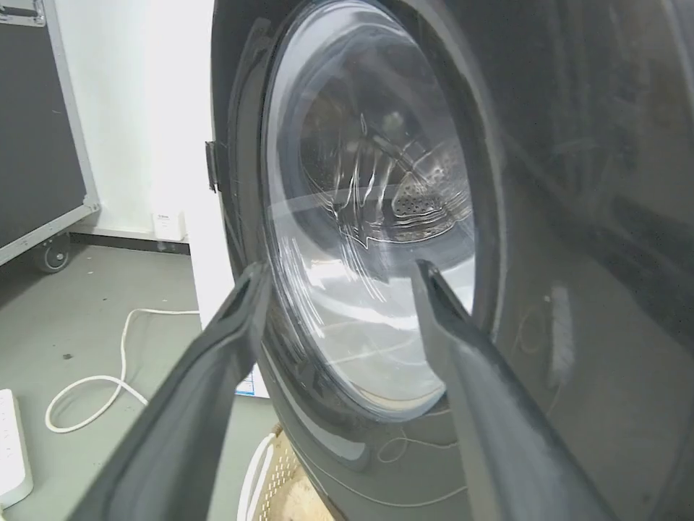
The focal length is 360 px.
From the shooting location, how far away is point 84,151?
40.04 inches

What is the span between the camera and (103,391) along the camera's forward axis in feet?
2.24

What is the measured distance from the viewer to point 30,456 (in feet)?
1.85

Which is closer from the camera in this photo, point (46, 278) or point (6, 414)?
point (6, 414)

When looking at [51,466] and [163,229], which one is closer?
[51,466]

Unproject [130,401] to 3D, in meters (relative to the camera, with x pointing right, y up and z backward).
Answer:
(-0.411, -0.269, -0.666)

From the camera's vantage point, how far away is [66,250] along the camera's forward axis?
3.493ft

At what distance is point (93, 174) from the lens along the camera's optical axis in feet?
3.47

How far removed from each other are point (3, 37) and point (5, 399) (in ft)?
2.54

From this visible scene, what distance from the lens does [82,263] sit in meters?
1.09

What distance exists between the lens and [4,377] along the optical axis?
698mm

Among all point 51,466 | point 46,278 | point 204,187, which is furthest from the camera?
point 46,278

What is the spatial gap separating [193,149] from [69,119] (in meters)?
0.81

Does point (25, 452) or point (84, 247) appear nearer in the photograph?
point (25, 452)

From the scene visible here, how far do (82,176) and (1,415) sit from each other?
27.57 inches

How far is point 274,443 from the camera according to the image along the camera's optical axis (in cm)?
46.2

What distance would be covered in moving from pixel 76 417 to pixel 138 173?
70.1 centimetres

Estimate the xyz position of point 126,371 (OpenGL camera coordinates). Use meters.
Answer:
(-0.458, -0.231, -0.727)

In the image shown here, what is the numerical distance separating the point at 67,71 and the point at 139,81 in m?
0.20

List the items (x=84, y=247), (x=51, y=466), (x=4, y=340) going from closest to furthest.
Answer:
(x=51, y=466) → (x=4, y=340) → (x=84, y=247)

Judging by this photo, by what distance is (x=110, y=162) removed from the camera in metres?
1.03

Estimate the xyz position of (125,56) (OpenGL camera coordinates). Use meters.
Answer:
(-0.582, 0.533, -0.891)

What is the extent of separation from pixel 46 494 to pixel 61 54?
3.336ft
